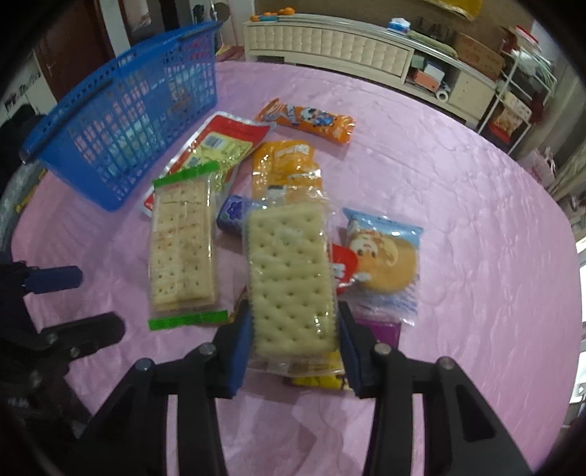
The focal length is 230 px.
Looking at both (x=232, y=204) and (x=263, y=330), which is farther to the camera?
(x=232, y=204)

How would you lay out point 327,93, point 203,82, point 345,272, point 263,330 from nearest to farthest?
point 263,330 < point 345,272 < point 203,82 < point 327,93

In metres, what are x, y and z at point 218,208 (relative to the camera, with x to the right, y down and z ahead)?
(-0.060, -0.032, 0.167)

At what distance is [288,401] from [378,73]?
159.4 cm

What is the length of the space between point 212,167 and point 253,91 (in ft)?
0.594

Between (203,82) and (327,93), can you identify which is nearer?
(203,82)

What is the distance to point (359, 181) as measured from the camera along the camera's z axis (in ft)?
0.626

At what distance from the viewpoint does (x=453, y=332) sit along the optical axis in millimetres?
134

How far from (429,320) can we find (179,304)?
0.178m

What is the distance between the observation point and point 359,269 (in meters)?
0.131

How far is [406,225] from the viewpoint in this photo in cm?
15.1

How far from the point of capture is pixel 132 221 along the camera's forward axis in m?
0.172

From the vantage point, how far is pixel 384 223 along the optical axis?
14.9cm

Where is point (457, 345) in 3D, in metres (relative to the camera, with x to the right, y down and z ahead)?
(0.128, 0.075, 0.129)

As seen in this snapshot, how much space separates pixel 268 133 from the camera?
0.641 ft

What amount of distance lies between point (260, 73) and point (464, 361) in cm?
46.8

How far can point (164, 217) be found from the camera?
155 mm
